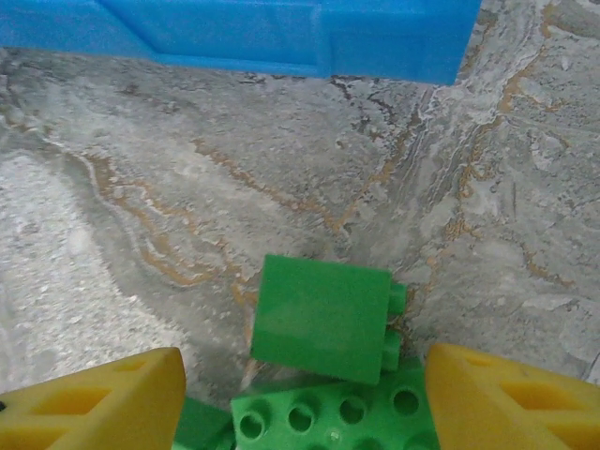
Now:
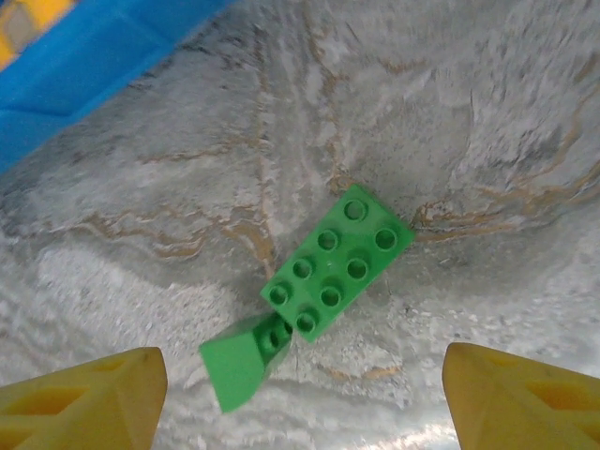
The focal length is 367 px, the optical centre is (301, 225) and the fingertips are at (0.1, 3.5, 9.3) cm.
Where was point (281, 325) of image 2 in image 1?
[228, 445]
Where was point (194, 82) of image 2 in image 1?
[312, 116]
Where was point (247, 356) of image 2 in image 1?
out of view
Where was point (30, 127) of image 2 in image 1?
[109, 34]
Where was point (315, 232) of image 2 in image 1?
[342, 387]
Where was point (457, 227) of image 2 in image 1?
out of view
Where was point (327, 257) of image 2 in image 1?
[338, 425]
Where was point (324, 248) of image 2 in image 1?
[343, 417]
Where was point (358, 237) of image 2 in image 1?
[385, 423]
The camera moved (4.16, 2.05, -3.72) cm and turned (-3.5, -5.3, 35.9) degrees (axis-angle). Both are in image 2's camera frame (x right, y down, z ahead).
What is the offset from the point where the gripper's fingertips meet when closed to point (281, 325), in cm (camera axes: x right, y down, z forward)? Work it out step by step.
Same point in image 1: (228, 445)
Lens distortion: small
With the camera's turn undone = (228, 445) rotated by (3.5, 5.3, -35.9) degrees = (393, 408)
Parallax in x = 393 − 281 = 112 px
Pixels from centre = 393 − 301 = 92 px
Depth = (focal length × move right − pixels from centre × move ahead) ÷ parallax = (367 × 4.16 − 92 × (-3.72)) ÷ 112 = (1526.72 − (-342.24)) ÷ 112 = 1868.96 ÷ 112 = 16.7 cm
Right of the camera = (x − centre x) × depth ÷ focal length = (281 − 301) × 16.7 ÷ 367 = -0.9 cm
Down from the camera = (y − centre y) × depth ÷ focal length = (325 − 225) × 16.7 ÷ 367 = 4.6 cm
Offset = (right, down, depth) − fingertips = (-0.9, 4.6, 16.7) − (0.1, 3.5, 9.3) = (-1.0, 1.1, 7.4) cm
Is that point where the fingertips would close? no
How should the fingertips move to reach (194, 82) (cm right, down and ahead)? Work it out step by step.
Same point in image 1: (312, 116)
Lens distortion: small
With the camera's turn undone = (312, 116) rotated by (3.5, 5.3, -35.9) degrees = (270, 97)
Parallax in x = 270 − 194 = 76 px
Pixels from centre = 270 − 301 = -31 px
Depth = (focal length × move right − pixels from centre × move ahead) ÷ parallax = (367 × 4.16 − (-31) × (-3.72)) ÷ 76 = (1526.72 − 115.32) ÷ 76 = 1411.4 ÷ 76 = 18.6 cm
Right of the camera = (x − centre x) × depth ÷ focal length = (194 − 301) × 18.6 ÷ 367 = -5.4 cm
Down from the camera = (y − centre y) × depth ÷ focal length = (82 − 225) × 18.6 ÷ 367 = -7.2 cm
Offset = (right, down, depth) − fingertips = (-5.4, -7.2, 18.6) − (0.1, 3.5, 9.3) = (-5.5, -10.7, 9.3) cm
Is that point where the fingertips would close? no
